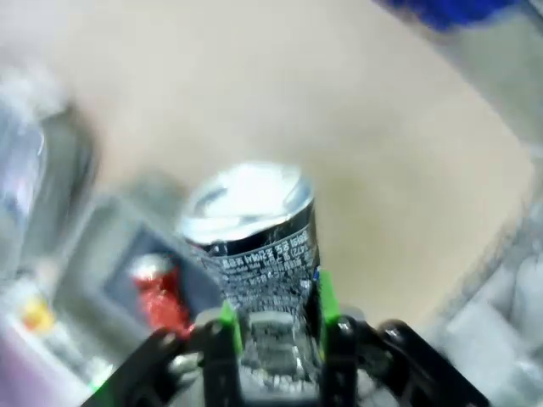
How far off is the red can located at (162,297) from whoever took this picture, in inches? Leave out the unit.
12.6
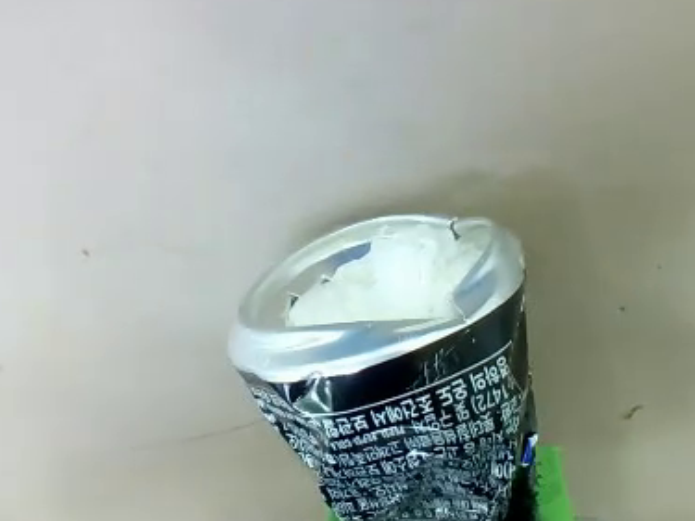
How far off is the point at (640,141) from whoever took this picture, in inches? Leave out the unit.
5.0
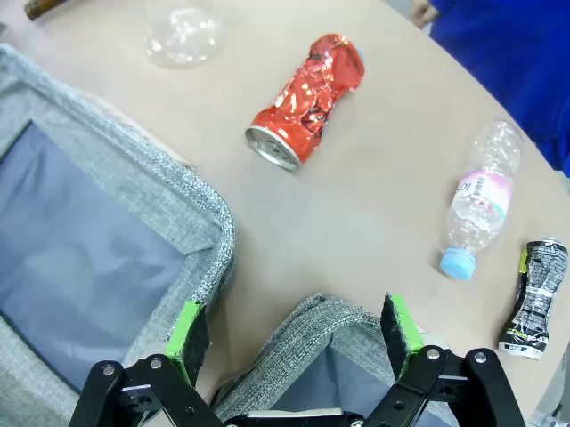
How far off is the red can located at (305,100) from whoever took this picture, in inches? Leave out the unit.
9.4
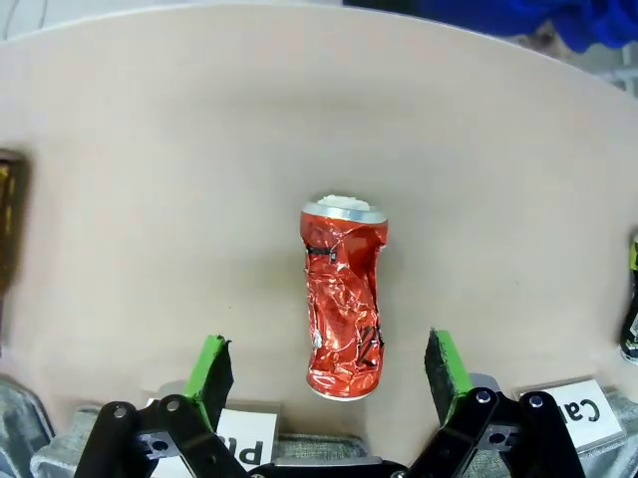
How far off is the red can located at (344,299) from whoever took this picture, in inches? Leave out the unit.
8.4
